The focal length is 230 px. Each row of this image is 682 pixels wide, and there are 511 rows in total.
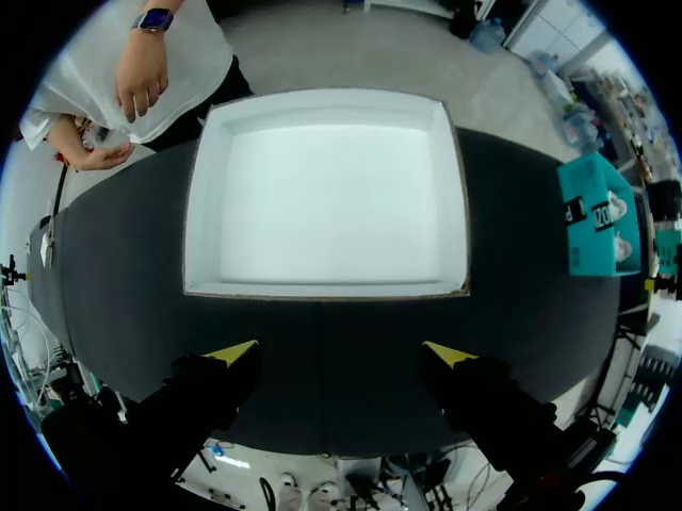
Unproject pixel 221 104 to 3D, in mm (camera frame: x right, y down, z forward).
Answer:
(-192, -248, 255)

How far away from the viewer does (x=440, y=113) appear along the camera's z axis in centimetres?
27.0

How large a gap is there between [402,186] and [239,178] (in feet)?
0.92

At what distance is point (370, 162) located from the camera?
1.140ft

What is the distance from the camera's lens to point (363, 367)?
35.0 cm

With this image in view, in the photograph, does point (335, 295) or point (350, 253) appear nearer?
point (335, 295)

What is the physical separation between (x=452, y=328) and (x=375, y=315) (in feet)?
0.47

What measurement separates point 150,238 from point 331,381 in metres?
0.47

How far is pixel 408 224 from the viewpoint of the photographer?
0.35 m

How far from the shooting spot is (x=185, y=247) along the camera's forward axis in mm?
248

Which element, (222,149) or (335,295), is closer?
(335,295)

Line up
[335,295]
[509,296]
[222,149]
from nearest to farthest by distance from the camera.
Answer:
1. [335,295]
2. [222,149]
3. [509,296]

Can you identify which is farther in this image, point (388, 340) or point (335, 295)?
point (388, 340)

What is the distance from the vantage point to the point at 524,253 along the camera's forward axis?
34.9 cm

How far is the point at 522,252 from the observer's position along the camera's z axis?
0.35 meters

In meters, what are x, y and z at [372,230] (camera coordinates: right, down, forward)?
(0.047, -0.048, 0.347)

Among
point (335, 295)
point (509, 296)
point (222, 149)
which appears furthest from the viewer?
point (509, 296)

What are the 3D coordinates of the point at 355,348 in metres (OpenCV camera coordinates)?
(0.022, 0.144, 0.350)

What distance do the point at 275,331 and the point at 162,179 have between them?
0.41 m

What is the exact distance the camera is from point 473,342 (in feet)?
1.14

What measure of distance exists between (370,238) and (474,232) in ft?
0.64

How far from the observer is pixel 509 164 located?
0.35 metres

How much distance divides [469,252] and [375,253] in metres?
0.14
